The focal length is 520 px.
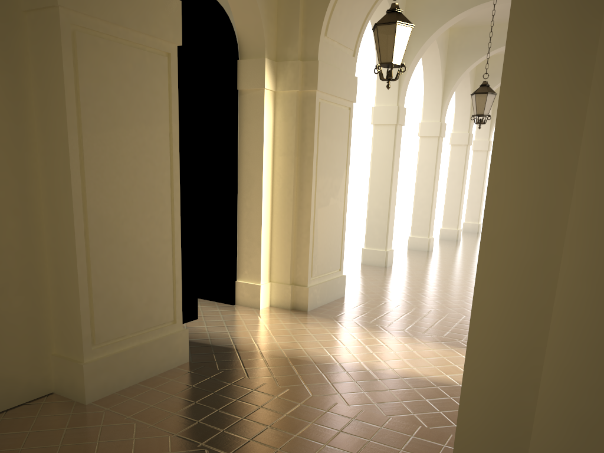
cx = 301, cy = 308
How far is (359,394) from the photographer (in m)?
5.66

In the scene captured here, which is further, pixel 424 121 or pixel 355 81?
pixel 424 121

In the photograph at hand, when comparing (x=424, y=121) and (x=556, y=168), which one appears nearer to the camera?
(x=556, y=168)

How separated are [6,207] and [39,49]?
1.41 m

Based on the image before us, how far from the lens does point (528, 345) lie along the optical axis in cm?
297

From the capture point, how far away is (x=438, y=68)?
1518 centimetres

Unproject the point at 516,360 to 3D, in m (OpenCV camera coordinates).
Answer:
(1.26, 0.30, 3.02)

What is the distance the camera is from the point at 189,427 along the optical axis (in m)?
4.77

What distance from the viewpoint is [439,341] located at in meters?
7.59

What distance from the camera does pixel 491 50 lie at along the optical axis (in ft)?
48.6

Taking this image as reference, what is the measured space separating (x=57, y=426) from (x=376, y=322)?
5135 mm

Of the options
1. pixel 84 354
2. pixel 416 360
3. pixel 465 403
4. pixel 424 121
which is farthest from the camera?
pixel 424 121

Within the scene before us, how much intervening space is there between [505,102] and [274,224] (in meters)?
6.27

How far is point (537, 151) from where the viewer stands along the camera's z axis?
275 centimetres

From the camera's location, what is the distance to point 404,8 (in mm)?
12100

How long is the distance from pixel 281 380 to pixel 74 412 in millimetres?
2186

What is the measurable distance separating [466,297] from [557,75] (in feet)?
26.9

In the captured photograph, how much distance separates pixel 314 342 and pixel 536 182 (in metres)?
4.79

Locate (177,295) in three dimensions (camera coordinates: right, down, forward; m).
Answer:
(-1.47, -0.15, 6.11)

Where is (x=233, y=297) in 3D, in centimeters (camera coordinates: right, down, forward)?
(-120, -20, 911)

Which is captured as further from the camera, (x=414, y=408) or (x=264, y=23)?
(x=264, y=23)

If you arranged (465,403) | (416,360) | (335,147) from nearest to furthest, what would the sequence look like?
(465,403)
(416,360)
(335,147)

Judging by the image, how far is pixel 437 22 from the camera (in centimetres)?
1184
